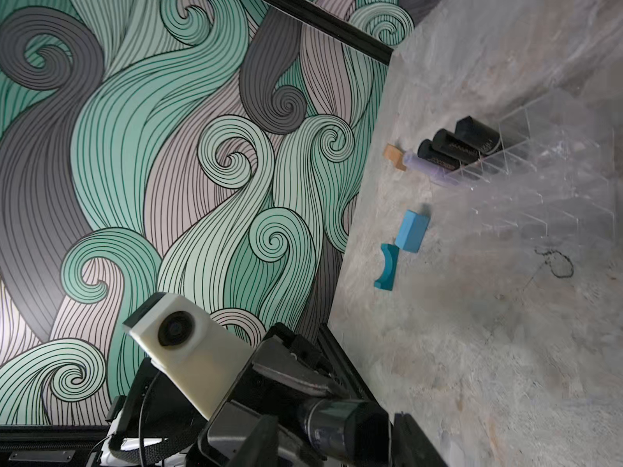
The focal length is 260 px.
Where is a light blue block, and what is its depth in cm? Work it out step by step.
Position in the image: (414, 226)
Edges: (405, 250), (418, 214)
Size in the image = √((418 - 405)² + (250 - 214)²) = 38 px
Real size ≈ 5.3 cm
Distance = focal length × real size / size in the image = 260 × 5.3 / 38 = 36.3 cm
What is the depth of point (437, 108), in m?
0.415
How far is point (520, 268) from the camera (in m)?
0.252
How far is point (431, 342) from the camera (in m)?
0.339
